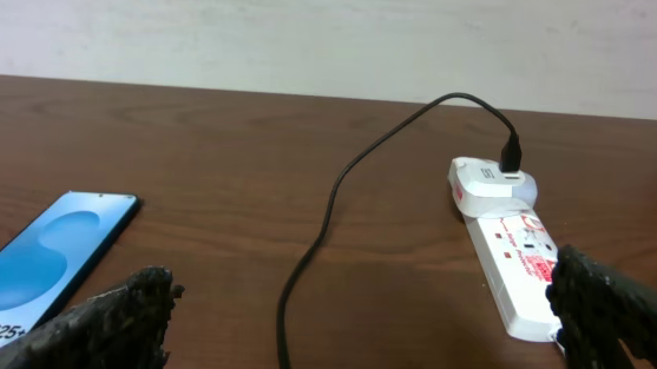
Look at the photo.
**Kindly provide the distance between the power strip located at (494, 193) and the phone located at (27, 281). (in mm) A rough figure will do. Number only.**
374

**Please work out how wide the power strip located at (494, 193) is. (in mm) A rough figure will do. Number only.**
65

**From the camera, how far is the phone located at (27, 281) (mm)? A rough figure will do. Number only.**
272

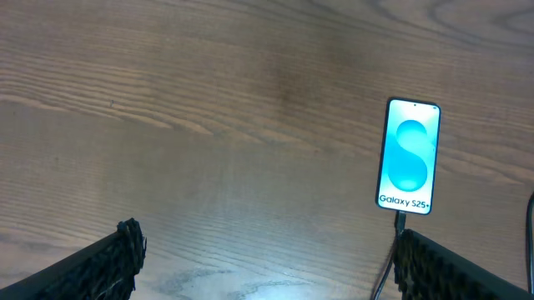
**Please work out how wide the phone located at (406, 171) is. (in mm) A rough figure will do. Number only.**
74

**From the camera, how far is the phone located at (406, 171) (mm)? A rough figure will do. Number only.**
375

